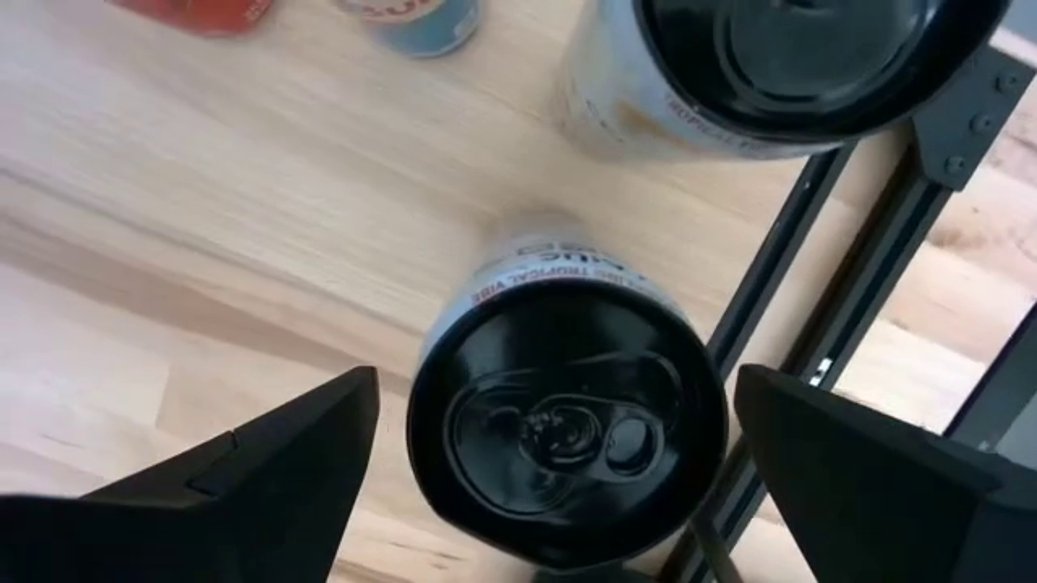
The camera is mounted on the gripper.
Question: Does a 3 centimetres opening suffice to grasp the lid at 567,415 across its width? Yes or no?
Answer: No.

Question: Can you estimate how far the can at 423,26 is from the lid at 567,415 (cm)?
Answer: 13.6 centimetres.

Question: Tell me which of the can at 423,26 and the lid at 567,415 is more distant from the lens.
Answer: The can.

